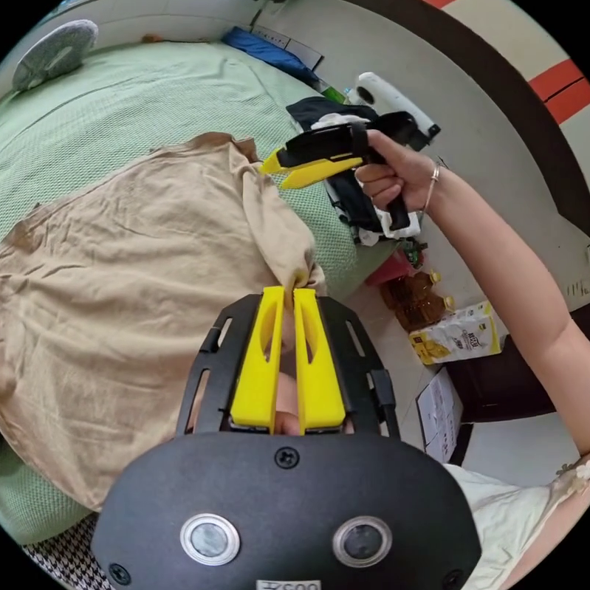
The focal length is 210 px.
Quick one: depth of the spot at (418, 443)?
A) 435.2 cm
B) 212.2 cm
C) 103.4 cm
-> C) 103.4 cm
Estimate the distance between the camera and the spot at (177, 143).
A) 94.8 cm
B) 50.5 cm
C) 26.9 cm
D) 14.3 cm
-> C) 26.9 cm
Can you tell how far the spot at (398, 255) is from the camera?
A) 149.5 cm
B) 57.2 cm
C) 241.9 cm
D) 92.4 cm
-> D) 92.4 cm
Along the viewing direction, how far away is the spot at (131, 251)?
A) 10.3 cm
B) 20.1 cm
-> B) 20.1 cm
